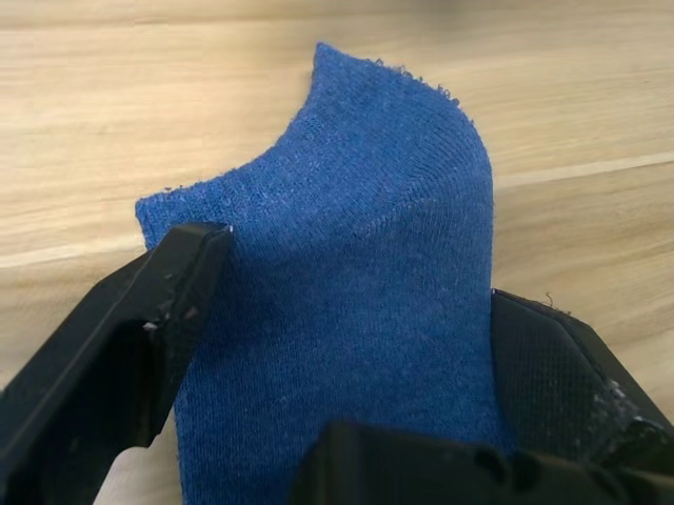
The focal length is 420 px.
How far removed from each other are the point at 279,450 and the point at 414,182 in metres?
0.07

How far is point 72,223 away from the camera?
4.53 inches

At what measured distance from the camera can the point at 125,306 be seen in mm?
63

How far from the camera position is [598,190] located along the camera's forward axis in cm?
13.2

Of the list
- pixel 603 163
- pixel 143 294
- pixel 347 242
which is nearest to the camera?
pixel 143 294

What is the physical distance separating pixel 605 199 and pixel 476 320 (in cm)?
7.0

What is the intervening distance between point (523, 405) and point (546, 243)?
0.180 ft

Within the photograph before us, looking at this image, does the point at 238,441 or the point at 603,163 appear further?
the point at 603,163

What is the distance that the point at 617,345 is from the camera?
0.11 m

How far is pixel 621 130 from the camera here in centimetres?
14.1

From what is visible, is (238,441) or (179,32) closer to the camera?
(238,441)

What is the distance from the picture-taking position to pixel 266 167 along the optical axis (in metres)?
0.11

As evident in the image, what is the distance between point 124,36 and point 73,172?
0.166ft

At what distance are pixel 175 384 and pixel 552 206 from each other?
0.12 metres

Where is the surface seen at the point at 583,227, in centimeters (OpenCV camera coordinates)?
(7.7, -0.8, 12.6)

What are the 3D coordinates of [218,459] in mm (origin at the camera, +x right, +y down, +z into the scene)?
(-25, 44, 87)

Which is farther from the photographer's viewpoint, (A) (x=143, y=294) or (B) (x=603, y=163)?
(B) (x=603, y=163)

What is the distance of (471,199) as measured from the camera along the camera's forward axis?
0.11m

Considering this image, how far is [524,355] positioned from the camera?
3.38 inches

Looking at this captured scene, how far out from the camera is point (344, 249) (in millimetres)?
98

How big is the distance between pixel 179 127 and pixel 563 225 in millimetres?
121

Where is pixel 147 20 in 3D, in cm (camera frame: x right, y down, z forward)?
(-6.3, -7.8, 13.8)

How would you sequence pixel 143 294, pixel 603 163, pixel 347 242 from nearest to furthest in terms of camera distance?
1. pixel 143 294
2. pixel 347 242
3. pixel 603 163
